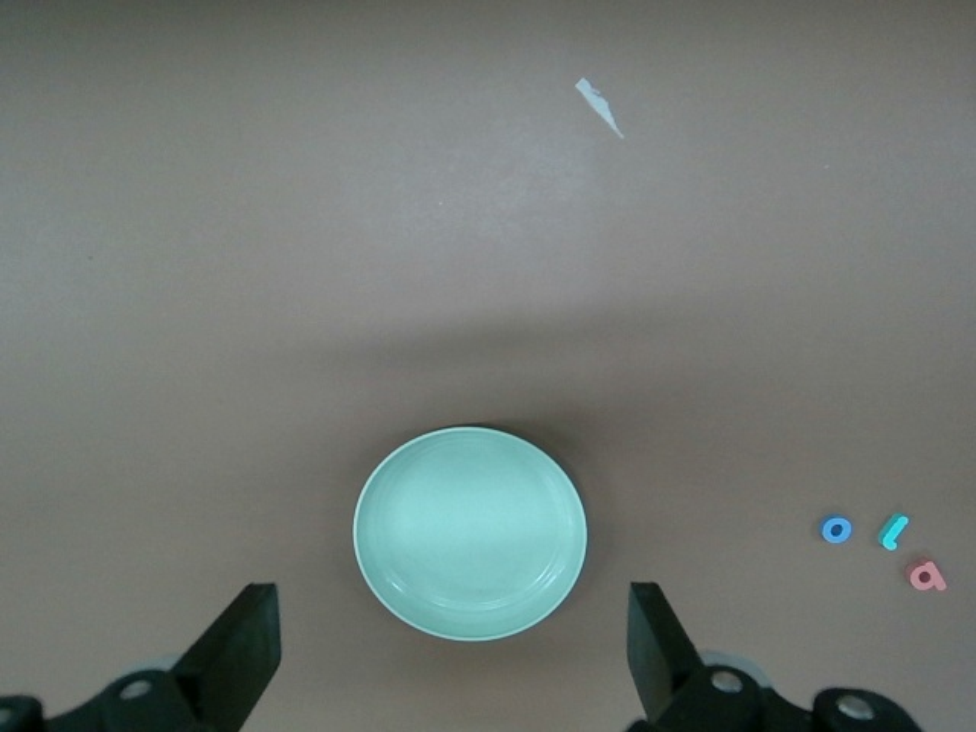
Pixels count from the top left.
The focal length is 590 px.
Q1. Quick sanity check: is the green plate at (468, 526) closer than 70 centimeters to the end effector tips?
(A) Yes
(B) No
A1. (A) Yes

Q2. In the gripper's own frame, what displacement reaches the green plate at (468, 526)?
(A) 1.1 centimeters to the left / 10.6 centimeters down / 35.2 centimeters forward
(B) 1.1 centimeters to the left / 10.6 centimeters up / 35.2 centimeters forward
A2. (A) 1.1 centimeters to the left / 10.6 centimeters down / 35.2 centimeters forward

